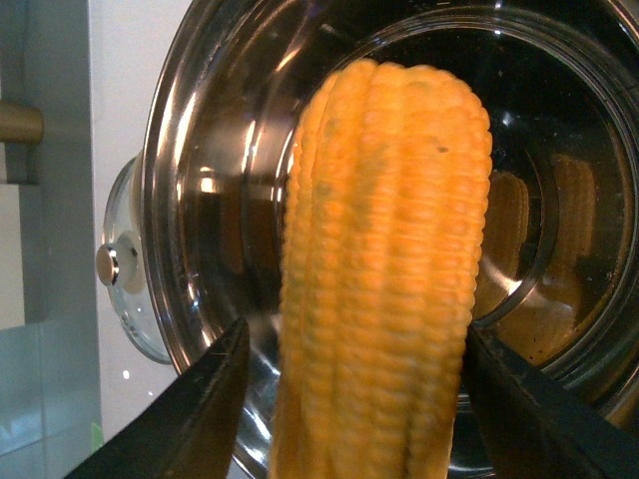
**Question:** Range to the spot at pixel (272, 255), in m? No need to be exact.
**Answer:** About 0.26 m.

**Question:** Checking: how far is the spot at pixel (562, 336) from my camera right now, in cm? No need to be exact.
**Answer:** It's about 18 cm away.

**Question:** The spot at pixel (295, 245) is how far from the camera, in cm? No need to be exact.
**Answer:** 10 cm, roughly.

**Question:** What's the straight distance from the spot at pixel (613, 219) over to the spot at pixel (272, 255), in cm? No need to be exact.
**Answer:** 18 cm

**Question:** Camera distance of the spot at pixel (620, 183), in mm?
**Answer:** 165 mm, roughly.

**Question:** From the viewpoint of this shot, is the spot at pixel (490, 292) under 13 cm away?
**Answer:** no

